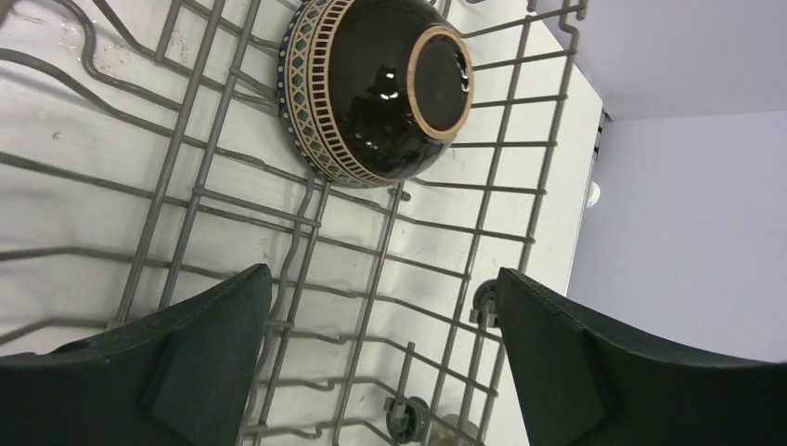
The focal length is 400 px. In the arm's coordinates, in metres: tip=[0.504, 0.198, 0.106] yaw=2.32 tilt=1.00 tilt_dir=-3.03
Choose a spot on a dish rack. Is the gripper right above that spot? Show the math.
Dish rack: at (116, 163)
Where the gripper would land: (263, 239)
Offset right in the image ~ -0.065 m
Offset up in the image ~ 0.040 m
Image right, in the arm's axes = (cos(yaw), sin(yaw)) = (cos(2.32), sin(2.32)) = (-0.681, 0.732)
Image up, in the arm's axes = (-sin(yaw), cos(yaw)) = (-0.732, -0.681)
Move = offset right * image right + offset up * image up = -0.065 * (-0.681, 0.732) + 0.040 * (-0.732, -0.681) = (0.015, -0.075) m
Target = tip + move = (0.504, 0.198) + (0.015, -0.075) = (0.519, 0.123) m
Distance to move = sqrt(0.015**2 + (-0.075)**2) = 0.076 m
Lined up (within 0.02 m)? 0.076 >= 0.02, so no
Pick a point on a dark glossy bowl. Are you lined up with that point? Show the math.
Dark glossy bowl: at (375, 74)
Where the gripper would land: (263, 239)
Offset right in the image ~ 0.027 m
Offset up in the image ~ 0.080 m
Image right, in the arm's axes = (cos(yaw), sin(yaw)) = (cos(2.32), sin(2.32)) = (-0.681, 0.732)
Image up, in the arm's axes = (-sin(yaw), cos(yaw)) = (-0.732, -0.681)
Move = offset right * image right + offset up * image up = 0.027 * (-0.681, 0.732) + 0.080 * (-0.732, -0.681) = (-0.077, -0.035) m
Target = tip + move = (0.504, 0.198) + (-0.077, -0.035) = (0.427, 0.163) m
Distance to move = sqrt((-0.077)**2 + (-0.035)**2) = 0.085 m
Lined up (within 0.02 m)? 0.085 >= 0.02, so no
